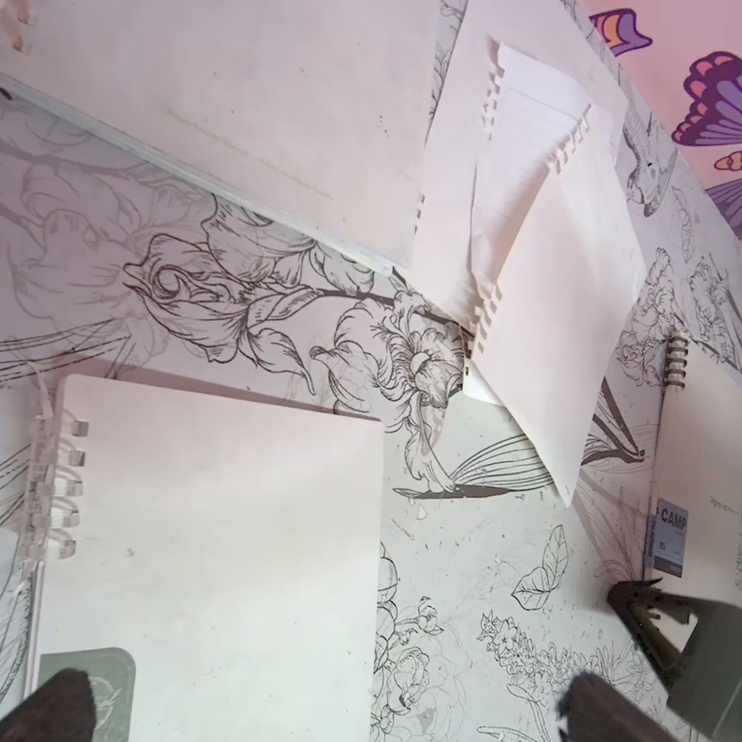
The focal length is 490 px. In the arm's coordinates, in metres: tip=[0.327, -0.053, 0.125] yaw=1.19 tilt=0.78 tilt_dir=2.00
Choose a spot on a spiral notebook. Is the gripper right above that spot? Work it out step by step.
Spiral notebook: pixel (202, 510)
Going straight down, the gripper lands at: (171, 583)
Gap right in the picture ≈ 0.012 m
Gap up in the picture ≈ 0.025 m
Picture right, in the arm's axes = (cos(yaw), sin(yaw)) = (cos(1.19), sin(1.19)) = (0.372, 0.928)
Picture up, in the arm's axes = (-sin(yaw), cos(yaw)) = (-0.928, 0.372)
Move = gap right × picture right + gap up × picture up = 0.012 × (0.372, 0.928) + 0.025 × (-0.928, 0.372) = (-0.019, 0.020) m
Goal = tip + move = (0.327, -0.053) + (-0.019, 0.020) = (0.308, -0.033) m
Length of the move = √((-0.019)² + 0.020²) = 0.028 m
Lined up (within 0.02 m)? 0.028 ≥ 0.02, so no
